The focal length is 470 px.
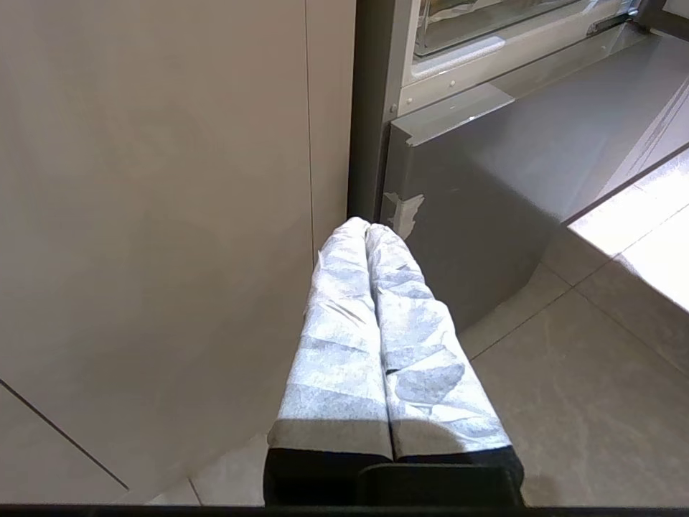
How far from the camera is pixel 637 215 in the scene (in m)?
1.735

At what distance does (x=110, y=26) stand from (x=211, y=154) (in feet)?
0.575

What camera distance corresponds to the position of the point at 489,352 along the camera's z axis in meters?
1.341

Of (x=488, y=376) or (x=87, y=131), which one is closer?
(x=87, y=131)

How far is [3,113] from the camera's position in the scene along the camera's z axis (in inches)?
15.02

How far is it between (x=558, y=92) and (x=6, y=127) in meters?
0.758

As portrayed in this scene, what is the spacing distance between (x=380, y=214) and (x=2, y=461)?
684 millimetres

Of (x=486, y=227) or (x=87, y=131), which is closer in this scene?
(x=87, y=131)

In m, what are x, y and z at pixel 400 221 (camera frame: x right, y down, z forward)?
(0.085, -0.058, 0.723)

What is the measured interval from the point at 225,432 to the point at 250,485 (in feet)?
0.472

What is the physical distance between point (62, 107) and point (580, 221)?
169.6cm

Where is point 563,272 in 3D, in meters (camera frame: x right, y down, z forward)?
(0.708, 0.044, 1.546)

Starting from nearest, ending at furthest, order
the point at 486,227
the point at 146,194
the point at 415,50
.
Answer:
the point at 146,194 < the point at 415,50 < the point at 486,227

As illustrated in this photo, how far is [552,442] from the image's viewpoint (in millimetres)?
1183

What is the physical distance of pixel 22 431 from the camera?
2.121 ft

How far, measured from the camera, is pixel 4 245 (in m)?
0.455

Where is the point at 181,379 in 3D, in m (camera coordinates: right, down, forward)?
(-0.286, 0.211, 0.806)

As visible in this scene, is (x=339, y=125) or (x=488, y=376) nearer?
(x=339, y=125)

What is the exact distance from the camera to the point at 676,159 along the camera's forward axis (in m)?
1.955

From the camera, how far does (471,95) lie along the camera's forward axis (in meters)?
0.701

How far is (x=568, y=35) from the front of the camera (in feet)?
2.621

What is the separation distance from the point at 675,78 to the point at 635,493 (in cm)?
107.6

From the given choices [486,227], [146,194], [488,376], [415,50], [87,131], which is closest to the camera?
[87,131]
